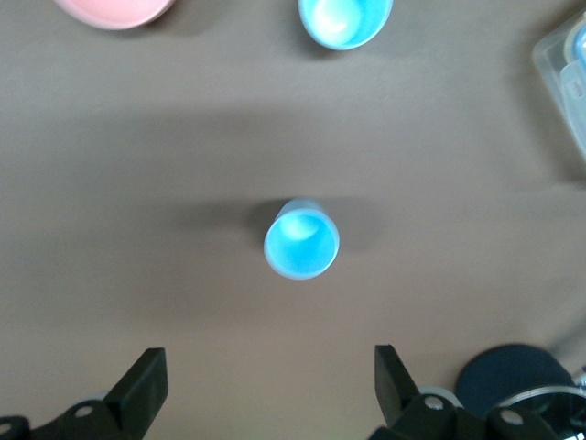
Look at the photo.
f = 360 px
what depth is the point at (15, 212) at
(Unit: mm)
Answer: That's 450mm.
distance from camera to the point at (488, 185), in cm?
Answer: 42.9cm, roughly.
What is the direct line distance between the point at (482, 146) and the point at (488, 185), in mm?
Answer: roughly 50mm
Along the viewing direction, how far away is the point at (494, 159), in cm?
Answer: It's roughly 41.8cm from the lens.
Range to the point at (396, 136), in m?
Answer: 0.411m.
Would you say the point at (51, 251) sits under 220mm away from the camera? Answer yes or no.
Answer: No.
